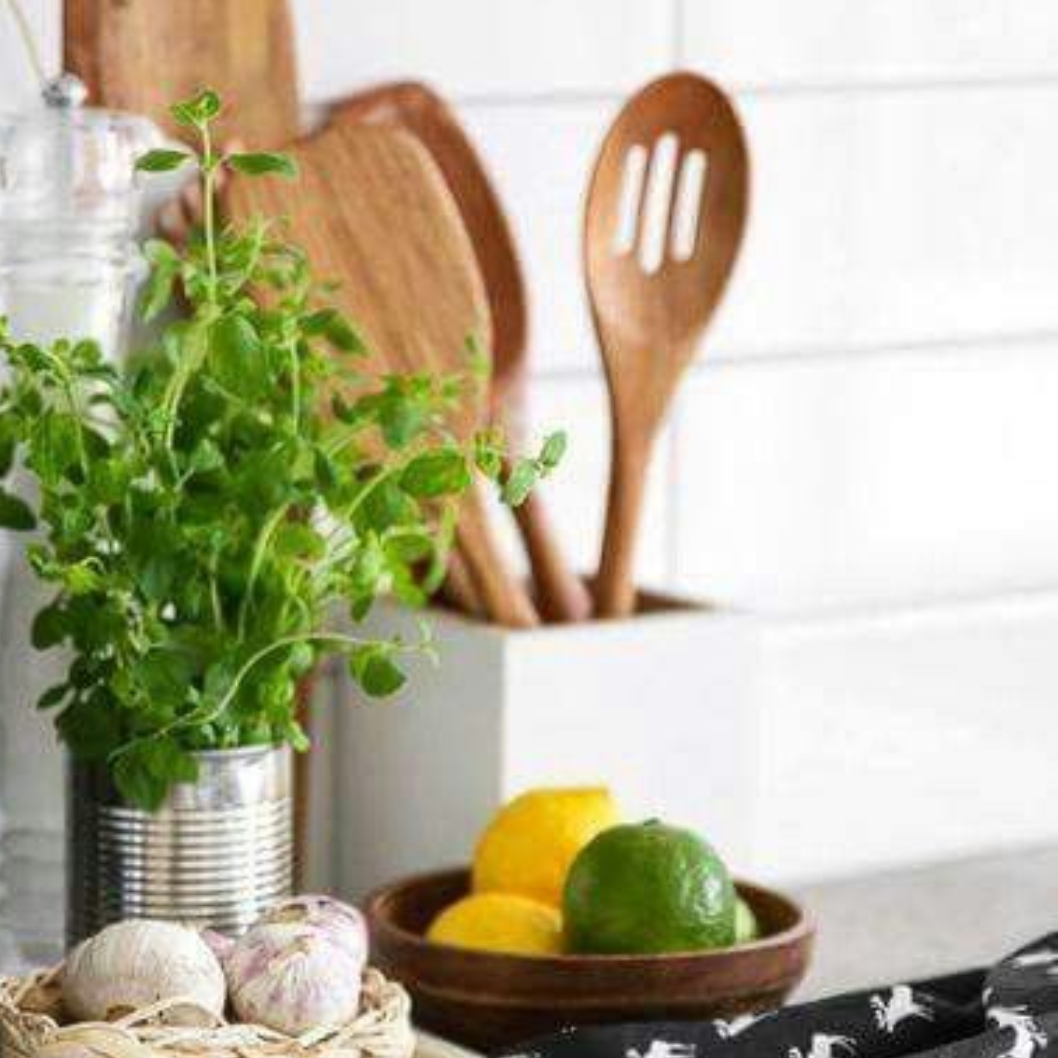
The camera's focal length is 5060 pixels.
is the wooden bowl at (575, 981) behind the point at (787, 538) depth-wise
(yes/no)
No
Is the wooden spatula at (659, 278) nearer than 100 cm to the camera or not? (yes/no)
No
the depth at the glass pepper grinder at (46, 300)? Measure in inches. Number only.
65.4
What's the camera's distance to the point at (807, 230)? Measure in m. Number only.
1.934
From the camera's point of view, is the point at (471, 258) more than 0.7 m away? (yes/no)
Yes
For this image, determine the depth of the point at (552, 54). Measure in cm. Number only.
185.0
